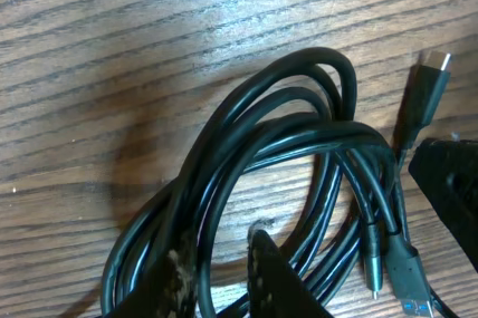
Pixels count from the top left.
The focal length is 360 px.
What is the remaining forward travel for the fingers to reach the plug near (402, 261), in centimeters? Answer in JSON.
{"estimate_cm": 4.1}
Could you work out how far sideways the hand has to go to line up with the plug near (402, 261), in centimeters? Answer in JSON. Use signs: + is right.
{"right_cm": 7.6}
